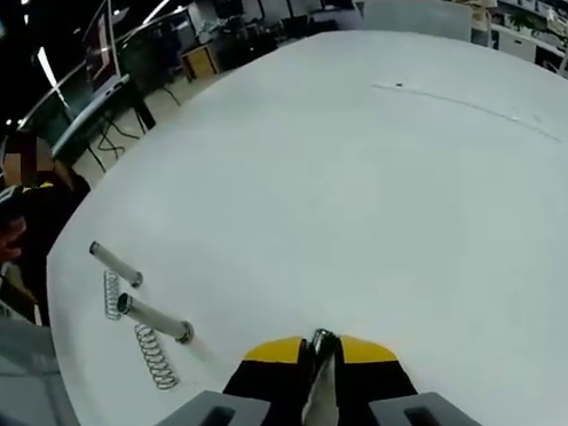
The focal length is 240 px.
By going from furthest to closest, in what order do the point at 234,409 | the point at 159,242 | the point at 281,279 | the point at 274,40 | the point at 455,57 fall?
1. the point at 274,40
2. the point at 455,57
3. the point at 159,242
4. the point at 281,279
5. the point at 234,409

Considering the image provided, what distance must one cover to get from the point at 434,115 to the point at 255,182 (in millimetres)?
219

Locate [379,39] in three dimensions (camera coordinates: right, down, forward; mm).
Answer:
(279, -564, 584)

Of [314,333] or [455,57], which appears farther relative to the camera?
[455,57]

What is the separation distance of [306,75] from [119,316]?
476 millimetres

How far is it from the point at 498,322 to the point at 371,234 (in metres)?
0.10

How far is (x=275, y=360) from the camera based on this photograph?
81 millimetres

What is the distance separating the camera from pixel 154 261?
20.2cm

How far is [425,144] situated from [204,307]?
0.24 metres

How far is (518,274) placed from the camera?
9.7 cm

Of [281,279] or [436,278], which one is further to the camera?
[281,279]

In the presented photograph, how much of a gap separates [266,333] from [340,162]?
0.16 metres

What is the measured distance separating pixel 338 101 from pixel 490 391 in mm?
343

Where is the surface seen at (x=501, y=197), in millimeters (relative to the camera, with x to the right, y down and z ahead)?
(171, -18, 136)

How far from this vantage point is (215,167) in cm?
26.9

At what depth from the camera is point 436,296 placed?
0.11m

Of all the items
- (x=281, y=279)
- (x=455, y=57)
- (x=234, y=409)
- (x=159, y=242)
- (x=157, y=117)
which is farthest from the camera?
(x=157, y=117)

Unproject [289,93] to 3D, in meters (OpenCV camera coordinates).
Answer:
(0.004, -0.198, 0.368)

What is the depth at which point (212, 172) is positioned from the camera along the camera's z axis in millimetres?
265

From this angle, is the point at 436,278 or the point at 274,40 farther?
the point at 274,40

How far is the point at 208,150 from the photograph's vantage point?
307 mm

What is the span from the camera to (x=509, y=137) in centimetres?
17.5

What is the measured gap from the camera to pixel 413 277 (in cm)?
12.5
